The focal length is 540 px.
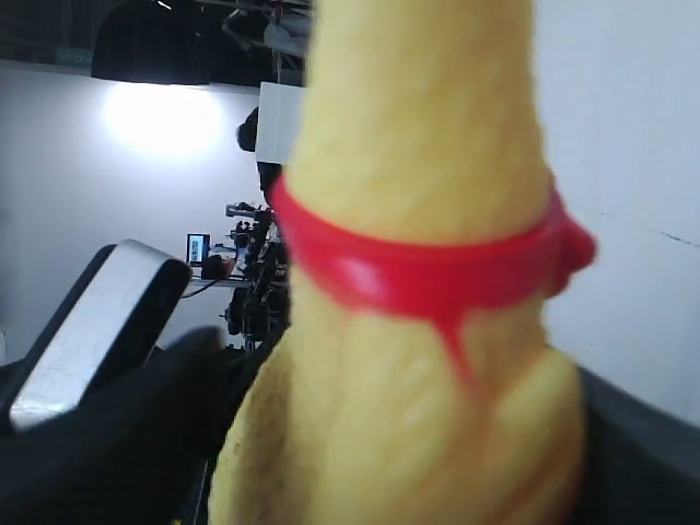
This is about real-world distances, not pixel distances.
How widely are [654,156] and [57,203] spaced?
4.095 m

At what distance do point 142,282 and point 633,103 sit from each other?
36.0 centimetres

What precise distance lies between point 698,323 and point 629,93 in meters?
0.171

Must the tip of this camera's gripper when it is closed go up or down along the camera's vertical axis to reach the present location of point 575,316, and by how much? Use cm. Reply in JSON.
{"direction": "down", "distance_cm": 2.8}

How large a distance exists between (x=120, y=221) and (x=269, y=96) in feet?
6.436

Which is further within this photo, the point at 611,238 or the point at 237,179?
the point at 237,179

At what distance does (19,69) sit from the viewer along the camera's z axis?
12.206 feet

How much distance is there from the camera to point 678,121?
1.143ft

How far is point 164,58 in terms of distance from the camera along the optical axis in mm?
3729

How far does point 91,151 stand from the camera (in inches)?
148.19

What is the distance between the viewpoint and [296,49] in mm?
4251

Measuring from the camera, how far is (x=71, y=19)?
3963 mm

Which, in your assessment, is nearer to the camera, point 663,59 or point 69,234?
point 663,59

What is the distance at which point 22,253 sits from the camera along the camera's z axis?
3841 mm

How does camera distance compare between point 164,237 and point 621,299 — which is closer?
point 621,299

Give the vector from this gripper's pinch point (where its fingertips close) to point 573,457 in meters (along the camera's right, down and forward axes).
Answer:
(0.040, 0.006, -0.020)

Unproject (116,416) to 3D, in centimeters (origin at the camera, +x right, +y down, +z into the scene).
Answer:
(-4.5, 3.4, 10.6)

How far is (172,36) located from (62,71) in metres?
0.891

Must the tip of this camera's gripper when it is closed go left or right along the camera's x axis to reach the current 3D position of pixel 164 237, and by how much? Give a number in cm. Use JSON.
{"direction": "left", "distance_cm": 132.6}

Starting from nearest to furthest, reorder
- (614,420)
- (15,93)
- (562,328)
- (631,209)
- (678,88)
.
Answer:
(614,420)
(678,88)
(631,209)
(562,328)
(15,93)

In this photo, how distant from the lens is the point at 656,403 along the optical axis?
3.47 inches

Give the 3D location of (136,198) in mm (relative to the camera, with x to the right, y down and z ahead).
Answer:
(-1502, -294, 3820)

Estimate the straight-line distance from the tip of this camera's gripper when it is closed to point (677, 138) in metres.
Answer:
0.324

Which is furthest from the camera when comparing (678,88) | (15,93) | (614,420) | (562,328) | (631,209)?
(15,93)

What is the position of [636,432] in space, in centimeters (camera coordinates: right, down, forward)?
(5.0, 3.4, 9.5)

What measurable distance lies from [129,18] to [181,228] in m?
1.458

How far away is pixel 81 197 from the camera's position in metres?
3.789
